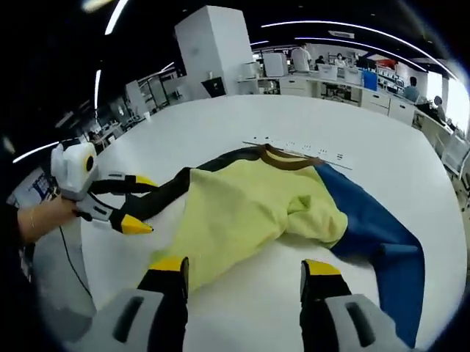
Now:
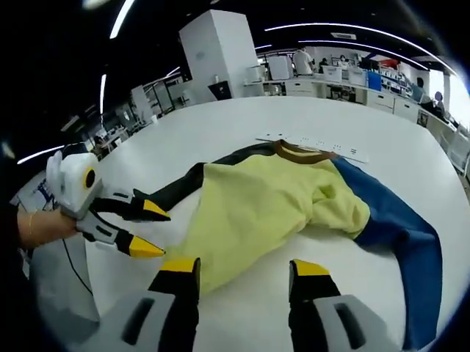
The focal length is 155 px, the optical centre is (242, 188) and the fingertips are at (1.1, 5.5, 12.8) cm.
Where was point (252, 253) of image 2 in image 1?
[231, 258]
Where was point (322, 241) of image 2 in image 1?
[298, 249]
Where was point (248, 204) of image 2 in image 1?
[231, 210]
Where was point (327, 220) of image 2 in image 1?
[302, 230]
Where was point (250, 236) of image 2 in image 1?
[231, 241]
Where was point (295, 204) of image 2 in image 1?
[272, 213]
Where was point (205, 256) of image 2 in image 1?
[191, 257]
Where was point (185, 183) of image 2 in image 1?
[172, 188]
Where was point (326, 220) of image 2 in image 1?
[301, 230]
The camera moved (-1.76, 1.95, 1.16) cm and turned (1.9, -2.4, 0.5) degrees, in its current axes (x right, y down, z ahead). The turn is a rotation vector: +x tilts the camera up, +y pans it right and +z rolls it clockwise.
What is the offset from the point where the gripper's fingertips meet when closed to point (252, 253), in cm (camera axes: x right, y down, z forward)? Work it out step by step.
Same point in image 1: (231, 258)
Lens distortion: too large to triangulate
Estimated depth ≈ 13.8 cm
Right of the camera ≈ 1.0 cm
Down from the camera ≈ 6.2 cm
Offset = (right, down, depth) - fingertips = (1.0, 6.2, 13.8) - (1.1, 5.5, 12.8) = (-0.1, 0.7, 1.0) cm
Between the fingers? maybe
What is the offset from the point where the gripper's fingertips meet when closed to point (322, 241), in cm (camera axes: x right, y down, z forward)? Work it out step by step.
Same point in image 1: (298, 249)
Lens distortion: too large to triangulate
Estimated depth ≈ 16.8 cm
Right of the camera ≈ 10.0 cm
Down from the camera ≈ 6.7 cm
Offset = (right, down, depth) - fingertips = (10.0, 6.7, 16.8) - (1.1, 5.5, 12.8) = (8.9, 1.2, 4.0) cm
Between the fingers? no
